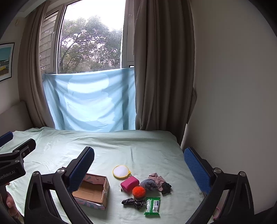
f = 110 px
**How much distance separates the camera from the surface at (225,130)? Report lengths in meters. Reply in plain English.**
Its depth is about 0.459 m.

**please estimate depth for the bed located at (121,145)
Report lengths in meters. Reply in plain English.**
Somewhere near 0.793 m.

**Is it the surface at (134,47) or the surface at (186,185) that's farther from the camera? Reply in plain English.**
That would be the surface at (134,47).

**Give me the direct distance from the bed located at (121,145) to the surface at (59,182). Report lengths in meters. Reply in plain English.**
roughly 0.767 m

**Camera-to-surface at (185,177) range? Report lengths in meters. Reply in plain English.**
0.518 m from the camera.

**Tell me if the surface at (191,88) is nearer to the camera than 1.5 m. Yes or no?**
Yes.

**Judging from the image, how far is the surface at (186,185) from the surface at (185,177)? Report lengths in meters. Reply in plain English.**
~0.057 m

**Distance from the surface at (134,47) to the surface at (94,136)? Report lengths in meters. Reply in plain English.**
~0.790 m

